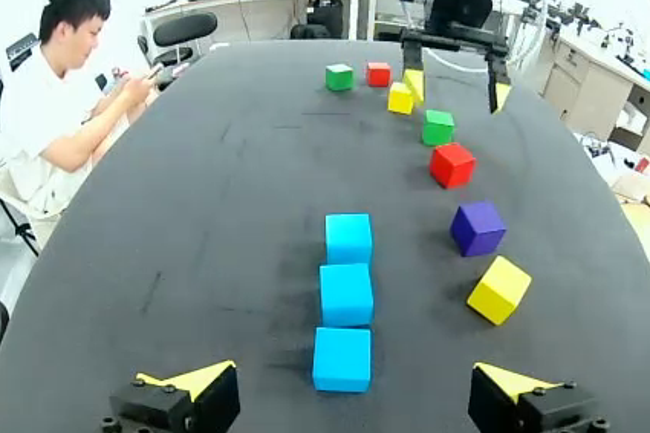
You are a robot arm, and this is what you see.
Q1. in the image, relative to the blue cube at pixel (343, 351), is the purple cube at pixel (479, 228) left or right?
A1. right

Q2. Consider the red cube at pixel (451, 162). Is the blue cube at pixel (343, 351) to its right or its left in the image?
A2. left

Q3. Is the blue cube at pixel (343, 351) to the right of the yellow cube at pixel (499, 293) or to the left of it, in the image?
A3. left

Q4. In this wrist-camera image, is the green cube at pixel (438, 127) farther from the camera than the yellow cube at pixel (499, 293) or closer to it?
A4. farther

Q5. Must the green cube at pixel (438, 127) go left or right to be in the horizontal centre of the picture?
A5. left

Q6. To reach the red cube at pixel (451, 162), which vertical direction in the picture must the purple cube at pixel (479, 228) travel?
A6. up

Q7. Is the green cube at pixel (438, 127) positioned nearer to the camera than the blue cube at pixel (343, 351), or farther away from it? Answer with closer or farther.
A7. farther

